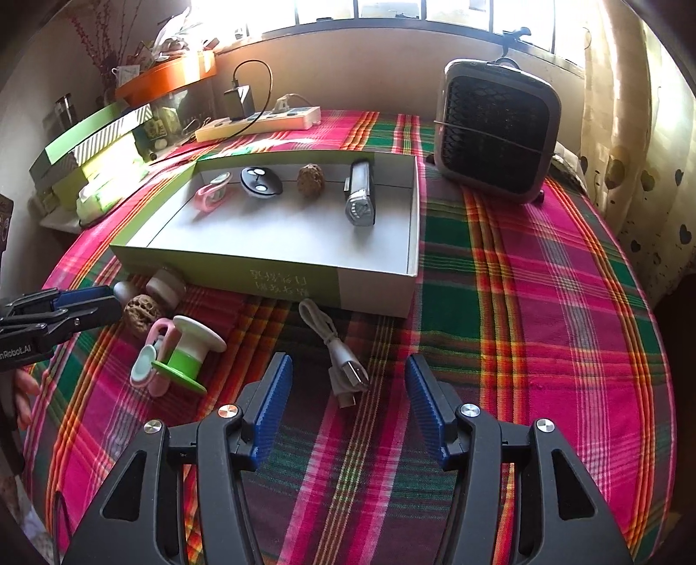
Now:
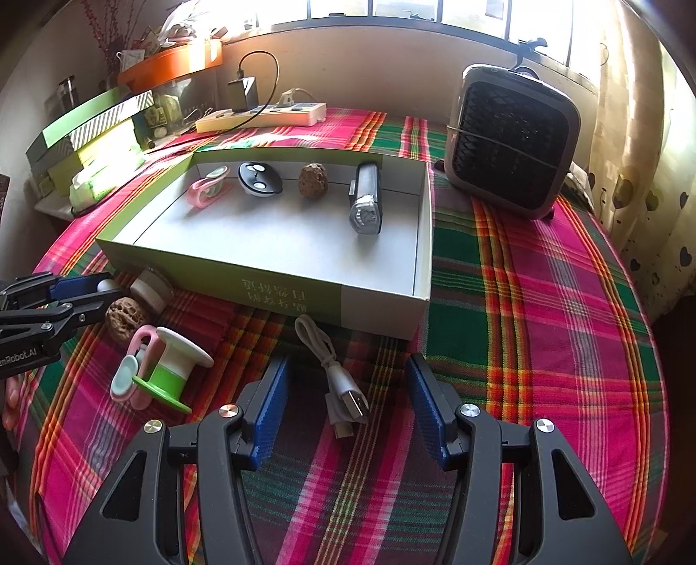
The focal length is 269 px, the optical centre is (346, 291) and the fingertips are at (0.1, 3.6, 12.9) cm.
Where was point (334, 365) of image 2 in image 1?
[335, 340]
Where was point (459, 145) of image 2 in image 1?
[446, 138]
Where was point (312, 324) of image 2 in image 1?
[314, 307]
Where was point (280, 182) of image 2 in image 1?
[280, 184]
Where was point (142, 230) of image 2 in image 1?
[153, 234]
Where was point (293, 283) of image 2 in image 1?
[295, 269]
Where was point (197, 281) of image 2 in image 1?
[208, 276]
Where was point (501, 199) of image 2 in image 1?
[490, 186]
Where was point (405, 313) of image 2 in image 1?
[399, 291]
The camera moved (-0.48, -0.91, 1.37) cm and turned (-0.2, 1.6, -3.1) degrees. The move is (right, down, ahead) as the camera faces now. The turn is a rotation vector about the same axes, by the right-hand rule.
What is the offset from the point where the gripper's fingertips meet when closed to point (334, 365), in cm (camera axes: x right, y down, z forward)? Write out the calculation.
Match in image 1: (335, 340)
Lens distortion: small
Without the rotation = (335, 340) rotated by (0.2, -1.6, 3.1) degrees = (325, 338)
Shift in y = 338 − 365 = -27 px
Pixels from centre = 338 − 291 = 47 px
Depth = (focal length × move down − pixels from centre × move ahead) ÷ shift = (269 × (-0.91) − 47 × 1.37) ÷ (-27) = (-244.79 − 64.39) ÷ (-27) = -309.18 ÷ (-27) = 11.5 cm
Right of the camera = (x − centre x) × depth ÷ focal length = (334 − 346) × 11.5 ÷ 269 = -0.5 cm
Down from the camera = (y − centre y) × depth ÷ focal length = (365 − 291) × 11.5 ÷ 269 = 3.2 cm
Offset = (right, down, depth) − fingertips = (-0.5, 3.2, 11.5) − (0.1, 3.6, 12.9) = (-0.6, -0.4, -1.4) cm
Between the fingers? yes
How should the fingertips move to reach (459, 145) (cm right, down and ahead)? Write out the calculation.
Match in image 1: (446, 138)
Lens distortion: large, but it mostly cancels out here
Without the rotation = (446, 138) rotated by (0.2, -1.6, 3.1) degrees = (446, 144)
Shift in x = 446 − 459 = -13 px
Pixels from centre = 446 − 346 = 100 px
Depth = (focal length × move right − pixels from centre × move ahead) ÷ shift = (269 × (-0.48) − 100 × 1.37) ÷ (-13) = (-129.12 − 137) ÷ (-13) = -266.12 ÷ (-13) = 20.5 cm
Right of the camera ≈ 10.5 cm
Down from the camera ≈ -13.5 cm
Offset = (right, down, depth) − fingertips = (10.5, -13.5, 20.5) − (0.1, 3.6, 12.9) = (10.4, -17.1, 7.6) cm
Between the fingers? no
